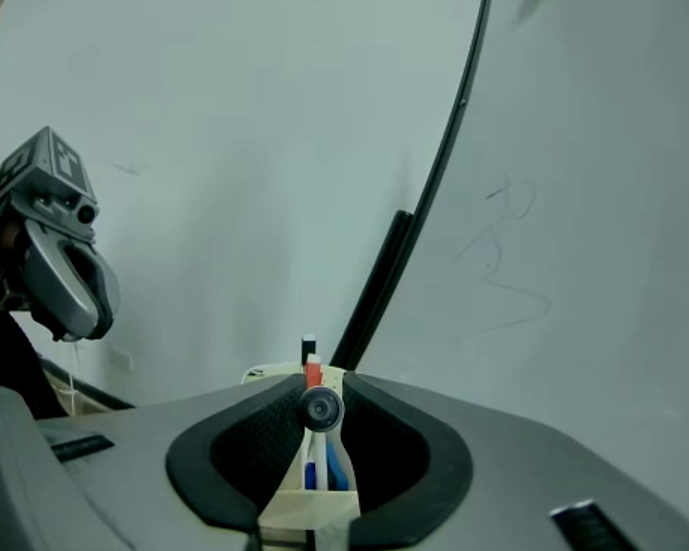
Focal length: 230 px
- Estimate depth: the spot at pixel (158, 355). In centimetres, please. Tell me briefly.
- The camera is separated from the spot at pixel (158, 355) by 61.9 centimetres.
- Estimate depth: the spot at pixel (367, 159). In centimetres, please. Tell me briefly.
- The camera is separated from the spot at pixel (367, 159) by 56.5 centimetres.
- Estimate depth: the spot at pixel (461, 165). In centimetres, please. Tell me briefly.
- The camera is separated from the spot at pixel (461, 165) by 14.9 centimetres.
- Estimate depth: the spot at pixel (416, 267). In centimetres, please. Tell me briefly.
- The camera is separated from the spot at pixel (416, 267) by 17.4 centimetres.
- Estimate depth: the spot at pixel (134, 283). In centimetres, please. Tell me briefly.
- The camera is separated from the spot at pixel (134, 283) by 53.6 centimetres.
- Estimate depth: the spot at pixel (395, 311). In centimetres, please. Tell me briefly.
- The camera is separated from the spot at pixel (395, 311) by 18.4 centimetres.
